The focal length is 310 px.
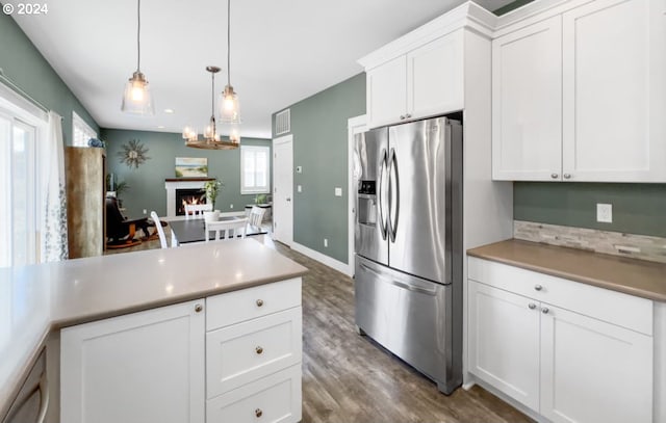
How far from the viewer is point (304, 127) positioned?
5293 mm

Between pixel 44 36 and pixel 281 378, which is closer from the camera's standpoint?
pixel 281 378

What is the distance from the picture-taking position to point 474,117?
2062 mm

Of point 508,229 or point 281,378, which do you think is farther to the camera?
point 508,229

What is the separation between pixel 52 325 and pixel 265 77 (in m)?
3.79

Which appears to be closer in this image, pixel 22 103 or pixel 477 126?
pixel 477 126

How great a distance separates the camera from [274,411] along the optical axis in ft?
5.13

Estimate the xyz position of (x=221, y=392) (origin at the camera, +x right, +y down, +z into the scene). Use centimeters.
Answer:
(-50, 81, 141)

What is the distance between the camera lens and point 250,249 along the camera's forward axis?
2033 millimetres

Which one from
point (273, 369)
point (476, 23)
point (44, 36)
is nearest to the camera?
point (273, 369)

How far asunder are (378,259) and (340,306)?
1.14 metres

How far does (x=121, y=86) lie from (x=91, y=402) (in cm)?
482

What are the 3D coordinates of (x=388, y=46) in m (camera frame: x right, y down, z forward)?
(0.43, -1.28, 2.43)

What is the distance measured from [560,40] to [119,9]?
3190mm

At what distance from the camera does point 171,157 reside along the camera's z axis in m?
9.05

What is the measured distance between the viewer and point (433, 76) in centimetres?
215

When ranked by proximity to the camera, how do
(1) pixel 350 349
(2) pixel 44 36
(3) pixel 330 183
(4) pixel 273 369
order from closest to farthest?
1. (4) pixel 273 369
2. (1) pixel 350 349
3. (2) pixel 44 36
4. (3) pixel 330 183

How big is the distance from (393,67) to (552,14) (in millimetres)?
1009

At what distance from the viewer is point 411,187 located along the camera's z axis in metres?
2.12

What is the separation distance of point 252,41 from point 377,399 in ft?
10.5

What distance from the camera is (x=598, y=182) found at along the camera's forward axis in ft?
6.28

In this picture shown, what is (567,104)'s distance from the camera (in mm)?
1854

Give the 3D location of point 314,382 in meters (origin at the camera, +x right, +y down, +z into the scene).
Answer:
(-0.12, 1.14, 2.10)
